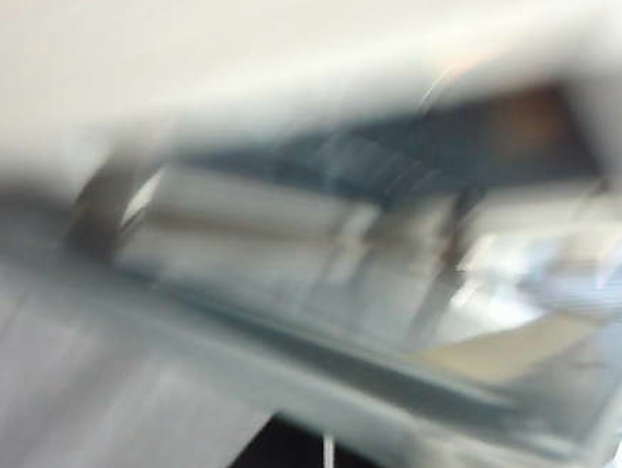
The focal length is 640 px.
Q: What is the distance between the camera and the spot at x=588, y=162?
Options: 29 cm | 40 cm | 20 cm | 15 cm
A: 20 cm
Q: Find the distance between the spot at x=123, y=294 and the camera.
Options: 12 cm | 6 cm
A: 12 cm
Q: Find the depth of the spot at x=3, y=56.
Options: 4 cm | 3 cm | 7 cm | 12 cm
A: 12 cm
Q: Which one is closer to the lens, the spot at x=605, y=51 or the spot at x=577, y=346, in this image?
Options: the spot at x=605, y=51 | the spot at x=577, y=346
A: the spot at x=577, y=346
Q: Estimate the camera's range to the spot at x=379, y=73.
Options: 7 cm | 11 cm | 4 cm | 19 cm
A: 11 cm
